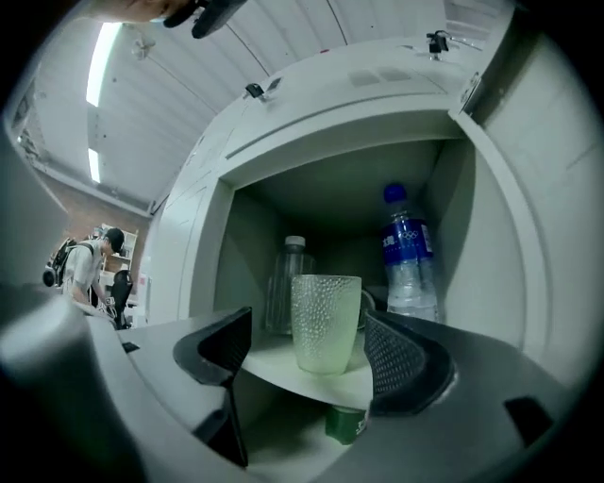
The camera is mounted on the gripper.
Going straight from the point at [315, 357] to the locker shelf at [276, 367] covers 4.4 centimetres.
Measured from the camera, the locker shelf at [276, 367] is 11.4 centimetres away.
The range from the camera to the point at [406, 147] is 12.8 centimetres.
distance from the point at [339, 341] to the point at [402, 204] is roughly 18.8 centimetres
Going straight from the point at [288, 135] to the point at [406, 147] covers 13.6 centimetres.
Taking depth into account, the point at [324, 142] and the point at [421, 193] are 18.2 centimetres apart.
Comparing the point at [402, 204] with the point at [339, 341], the nearer to the camera is the point at [339, 341].
Of the point at [421, 193] and the point at [288, 135], nearest the camera position is the point at [288, 135].
